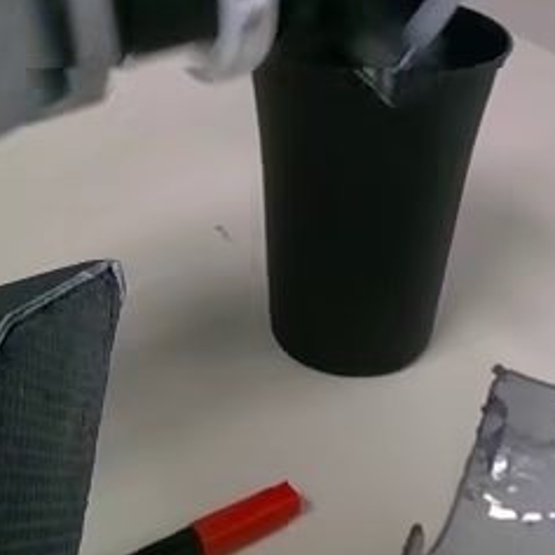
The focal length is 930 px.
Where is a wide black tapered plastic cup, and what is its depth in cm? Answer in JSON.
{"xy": [366, 174], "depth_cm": 26.8}
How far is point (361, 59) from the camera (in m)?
0.238
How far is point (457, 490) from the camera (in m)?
0.269
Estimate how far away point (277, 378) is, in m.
0.314
